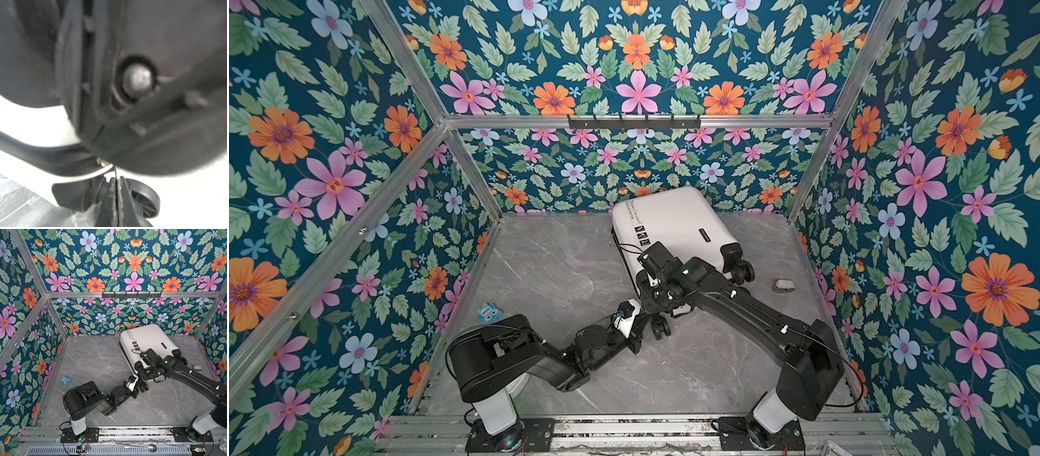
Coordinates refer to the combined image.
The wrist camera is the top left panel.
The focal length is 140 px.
**Could you work out how far sideways the hand has to go to line up with the black caster wheel at 144,199?**
Right: 2.8 centimeters

**How far back from the lens is the black caster wheel at 144,199?**
About 14.5 centimeters

